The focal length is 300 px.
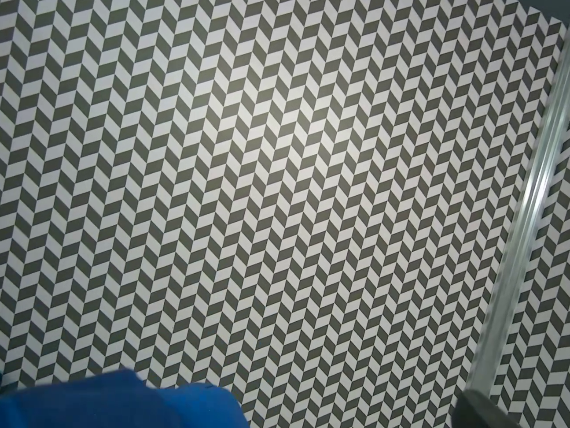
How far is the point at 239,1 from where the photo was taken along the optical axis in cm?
48.3

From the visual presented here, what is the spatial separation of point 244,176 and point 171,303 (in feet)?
0.780

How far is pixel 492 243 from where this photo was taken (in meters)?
0.563

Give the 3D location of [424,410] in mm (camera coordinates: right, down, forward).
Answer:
(272, 360, 567)

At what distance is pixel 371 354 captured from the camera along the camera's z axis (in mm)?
546

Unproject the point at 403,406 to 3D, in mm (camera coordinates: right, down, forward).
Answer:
(230, 349, 561)

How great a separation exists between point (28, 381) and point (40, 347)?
58mm

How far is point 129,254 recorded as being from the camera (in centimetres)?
48.7

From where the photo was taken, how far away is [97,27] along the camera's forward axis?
459mm

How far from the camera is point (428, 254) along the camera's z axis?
550 mm

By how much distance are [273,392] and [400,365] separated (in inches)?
9.69

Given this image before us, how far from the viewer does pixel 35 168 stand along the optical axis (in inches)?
18.21

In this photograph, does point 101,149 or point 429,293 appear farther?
point 429,293

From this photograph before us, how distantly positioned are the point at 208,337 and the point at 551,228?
63.4cm

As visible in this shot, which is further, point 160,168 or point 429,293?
point 429,293

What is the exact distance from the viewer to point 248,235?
0.508 m

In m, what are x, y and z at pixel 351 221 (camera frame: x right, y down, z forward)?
(0.118, 0.013, 0.527)

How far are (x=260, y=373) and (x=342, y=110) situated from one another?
455mm

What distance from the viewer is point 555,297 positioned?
49.4cm

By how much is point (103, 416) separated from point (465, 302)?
653 millimetres
